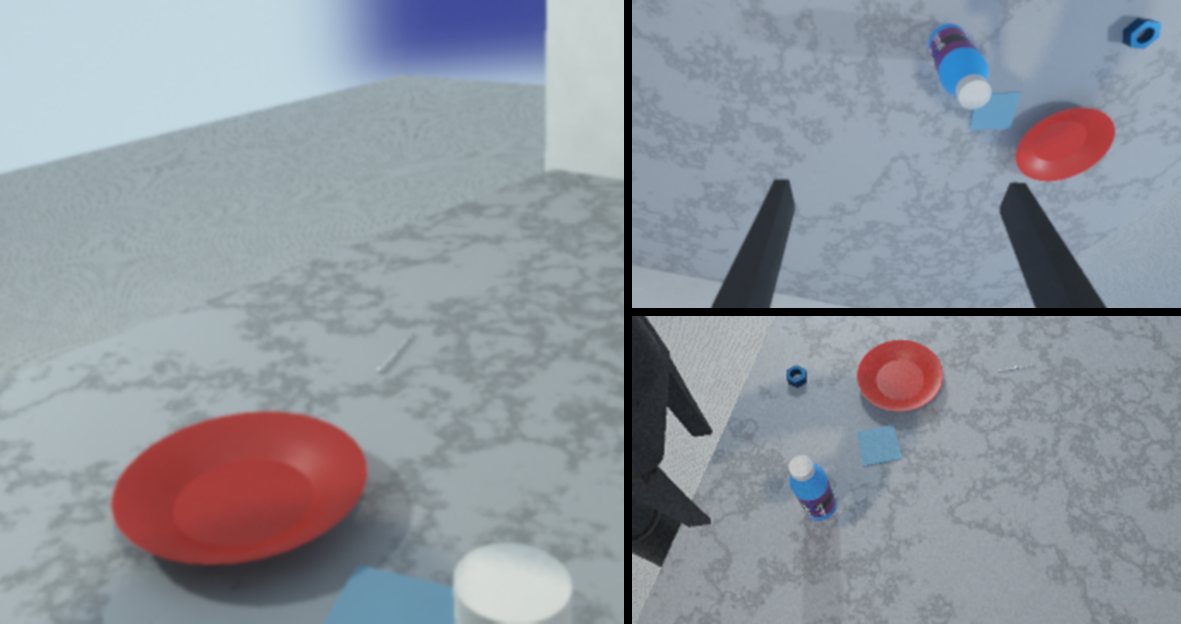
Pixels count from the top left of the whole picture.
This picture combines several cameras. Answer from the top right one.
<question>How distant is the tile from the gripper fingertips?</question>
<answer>0.386 m</answer>
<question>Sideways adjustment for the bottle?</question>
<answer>Right: 0.073 m</answer>
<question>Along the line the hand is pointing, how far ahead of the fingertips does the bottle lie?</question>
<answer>0.200 m</answer>
